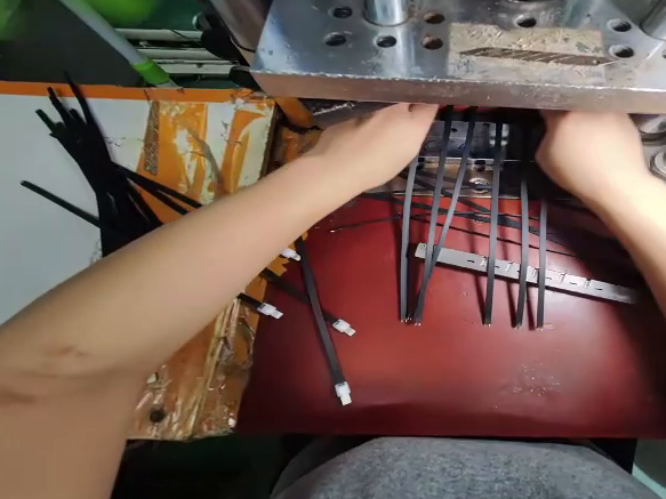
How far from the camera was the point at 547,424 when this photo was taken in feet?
0.835

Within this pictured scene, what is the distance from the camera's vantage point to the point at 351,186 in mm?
276

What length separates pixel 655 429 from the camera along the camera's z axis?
241 mm

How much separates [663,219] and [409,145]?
0.653 feet

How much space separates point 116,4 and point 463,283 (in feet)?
2.802

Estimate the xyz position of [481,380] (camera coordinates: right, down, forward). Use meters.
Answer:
(0.120, 0.142, 0.275)

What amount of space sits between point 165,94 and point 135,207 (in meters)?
0.158

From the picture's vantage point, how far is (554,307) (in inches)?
10.59

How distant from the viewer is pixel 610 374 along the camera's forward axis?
0.826 ft

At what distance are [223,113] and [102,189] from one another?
0.477 ft

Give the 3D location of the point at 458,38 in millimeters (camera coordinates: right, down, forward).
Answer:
(64, -147, 168)

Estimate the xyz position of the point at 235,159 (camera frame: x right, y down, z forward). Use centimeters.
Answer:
(-8.7, -11.6, 37.9)

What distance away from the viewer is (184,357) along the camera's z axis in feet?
1.106

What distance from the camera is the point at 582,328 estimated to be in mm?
262

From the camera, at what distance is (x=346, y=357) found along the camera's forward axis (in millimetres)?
311

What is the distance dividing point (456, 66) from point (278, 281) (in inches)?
10.32

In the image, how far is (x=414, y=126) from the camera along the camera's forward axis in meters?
0.269
